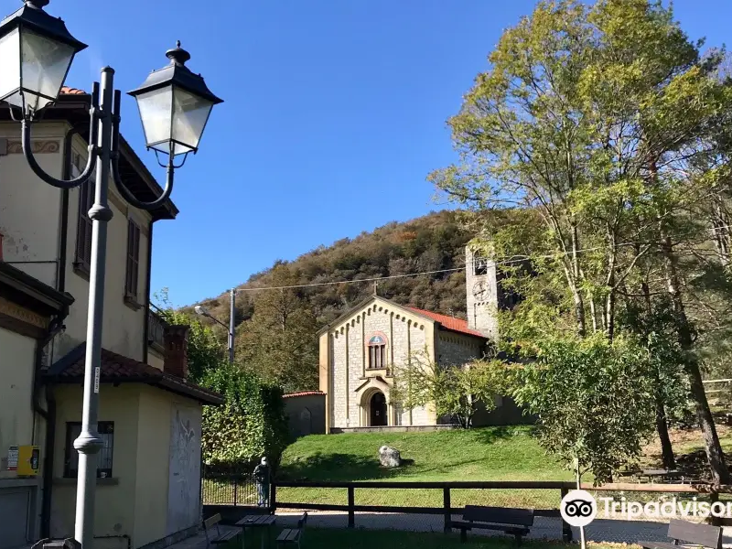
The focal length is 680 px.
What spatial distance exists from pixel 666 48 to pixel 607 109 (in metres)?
2.95

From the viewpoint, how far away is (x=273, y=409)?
25.7 m

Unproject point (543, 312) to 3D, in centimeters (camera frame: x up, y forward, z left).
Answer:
(-130, 2341, -610)

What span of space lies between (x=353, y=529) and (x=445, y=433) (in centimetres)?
2257

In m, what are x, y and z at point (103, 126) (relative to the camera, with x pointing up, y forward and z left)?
(1.12, 5.11, 1.99)

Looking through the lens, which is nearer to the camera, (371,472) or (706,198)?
(706,198)

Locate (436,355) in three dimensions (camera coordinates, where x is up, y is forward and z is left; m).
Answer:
(-5.13, 43.15, -4.49)

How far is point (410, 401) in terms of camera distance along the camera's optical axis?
132 feet

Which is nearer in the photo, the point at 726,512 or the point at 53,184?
the point at 53,184

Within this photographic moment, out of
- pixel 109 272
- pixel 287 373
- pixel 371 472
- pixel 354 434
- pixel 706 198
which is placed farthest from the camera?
pixel 287 373

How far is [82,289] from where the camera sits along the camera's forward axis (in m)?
11.8

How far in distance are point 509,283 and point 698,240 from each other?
6.58 metres

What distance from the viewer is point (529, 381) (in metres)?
16.8

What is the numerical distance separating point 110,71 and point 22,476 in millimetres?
7295

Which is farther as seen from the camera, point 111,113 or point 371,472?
point 371,472

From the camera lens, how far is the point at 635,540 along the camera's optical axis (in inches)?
482

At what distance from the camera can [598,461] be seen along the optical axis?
15100 mm

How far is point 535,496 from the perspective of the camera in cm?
1993

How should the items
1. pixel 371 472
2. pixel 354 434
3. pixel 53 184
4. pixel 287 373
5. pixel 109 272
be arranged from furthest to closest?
pixel 287 373, pixel 354 434, pixel 371 472, pixel 109 272, pixel 53 184

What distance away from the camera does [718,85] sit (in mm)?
22000

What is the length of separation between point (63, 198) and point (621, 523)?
13.3 m

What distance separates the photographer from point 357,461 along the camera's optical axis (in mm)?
32747

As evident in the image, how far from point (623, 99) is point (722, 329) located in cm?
793
